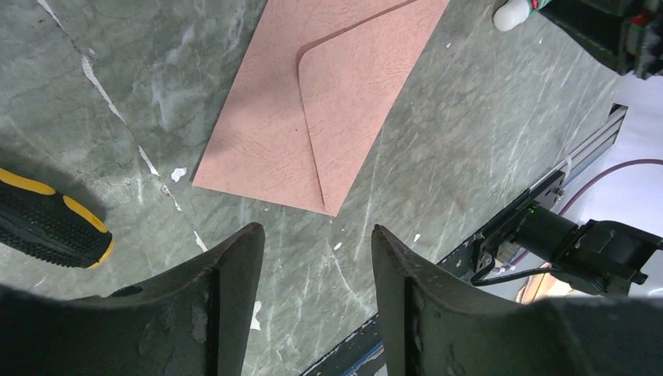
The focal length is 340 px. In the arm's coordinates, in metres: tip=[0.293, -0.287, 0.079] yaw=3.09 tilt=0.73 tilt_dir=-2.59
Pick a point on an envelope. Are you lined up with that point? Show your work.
Envelope: pixel (335, 50)
Where the gripper would land, going straight down: (253, 175)
Offset right in the image ≈ 0.054 m
Offset up in the image ≈ 0.065 m
Image right, in the arm's axes = (cos(yaw), sin(yaw)) = (cos(3.09), sin(3.09)) = (-0.999, 0.052)
Image up, in the arm's axes = (-sin(yaw), cos(yaw)) = (-0.052, -0.999)
Move = offset right × image right + offset up × image up = 0.054 × (-0.999, 0.052) + 0.065 × (-0.052, -0.999) = (-0.057, -0.062) m
New position = tip + move = (0.293, -0.287) + (-0.057, -0.062) = (0.236, -0.349) m
Length of the move = √((-0.057)² + (-0.062)²) = 0.084 m
Lined up (within 0.02 m)? 0.084 ≥ 0.02, so no
